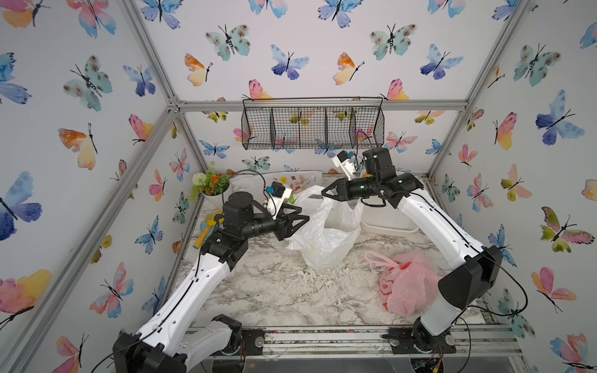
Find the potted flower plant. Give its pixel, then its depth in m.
(213, 186), 0.991 m
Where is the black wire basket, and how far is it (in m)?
(274, 123), 0.998 m
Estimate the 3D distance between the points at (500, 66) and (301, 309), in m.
1.100
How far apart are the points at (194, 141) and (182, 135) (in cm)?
6.1
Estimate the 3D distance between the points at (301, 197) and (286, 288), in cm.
35.7
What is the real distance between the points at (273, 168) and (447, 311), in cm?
96.7
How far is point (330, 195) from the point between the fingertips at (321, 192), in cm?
3.8
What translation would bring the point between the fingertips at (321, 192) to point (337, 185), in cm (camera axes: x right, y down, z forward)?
4.4, -2.2, -4.8
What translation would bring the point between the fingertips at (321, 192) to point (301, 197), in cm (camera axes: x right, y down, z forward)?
-6.5, 1.4, 2.7
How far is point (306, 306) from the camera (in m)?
0.827
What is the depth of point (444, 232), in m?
0.484
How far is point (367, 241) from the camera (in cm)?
99.1
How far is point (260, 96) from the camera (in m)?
0.948
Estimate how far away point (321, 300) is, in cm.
84.0
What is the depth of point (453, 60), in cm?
84.9
